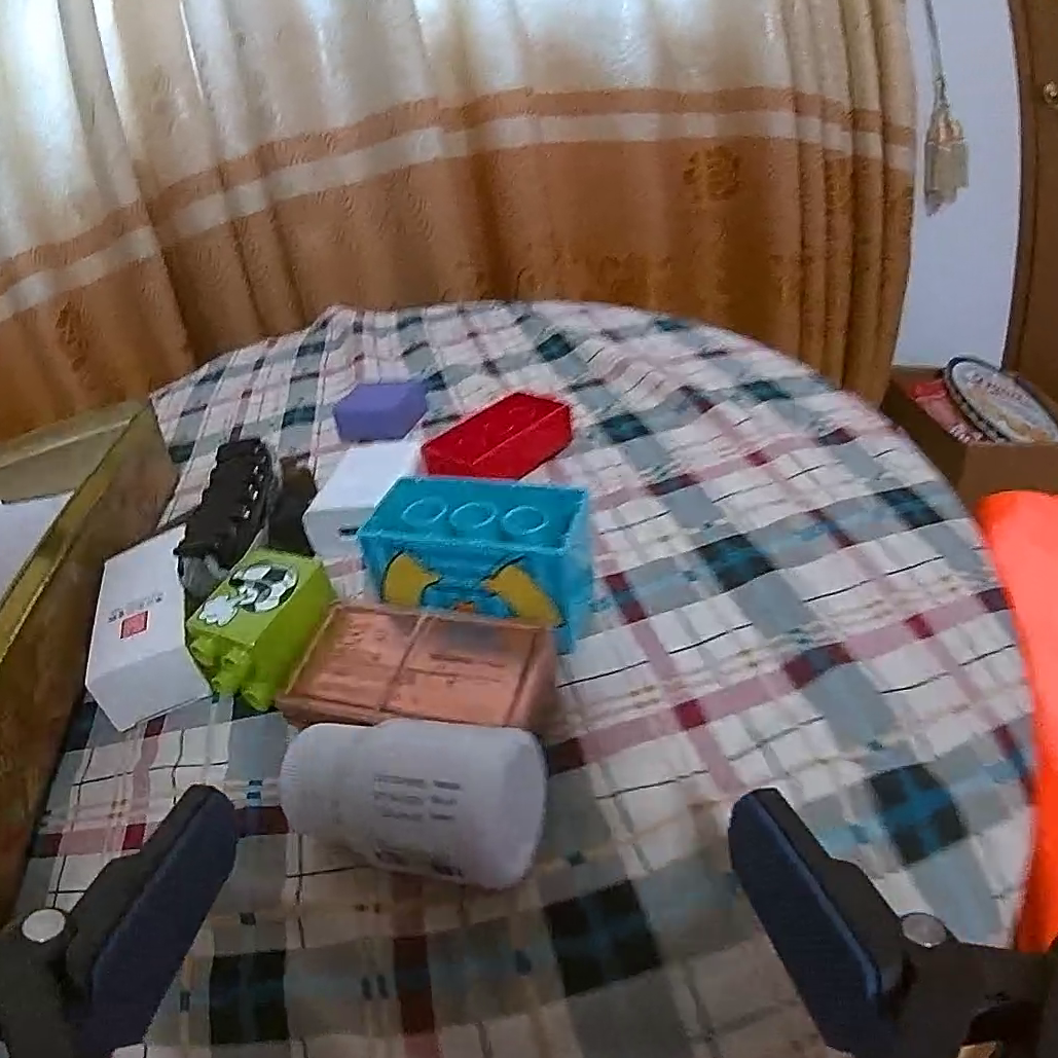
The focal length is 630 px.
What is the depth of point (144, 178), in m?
0.47
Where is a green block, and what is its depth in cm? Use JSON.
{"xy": [253, 626], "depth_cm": 17.7}
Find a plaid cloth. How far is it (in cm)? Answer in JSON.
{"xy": [589, 1049], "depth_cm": 10.0}
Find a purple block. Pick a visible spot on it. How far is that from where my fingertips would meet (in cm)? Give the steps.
Where the fingertips would meet: at (485, 789), depth ≈ 12.9 cm
Purple block: at (384, 408), depth ≈ 30.5 cm
Forward = object depth - fingertip depth = 30.5 - 12.9 = 17.6 cm
Right of the fingertips ≈ -4.9 cm
Down from the fingertips ≈ -14.1 cm
Straight-line distance = √(forward² + right² + down²) = √(17.6² + (-4.9)² + (-14.1)²) = 23.1 cm
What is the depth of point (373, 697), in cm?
16.9
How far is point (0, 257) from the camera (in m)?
0.45
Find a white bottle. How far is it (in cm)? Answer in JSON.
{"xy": [430, 798], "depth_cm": 12.2}
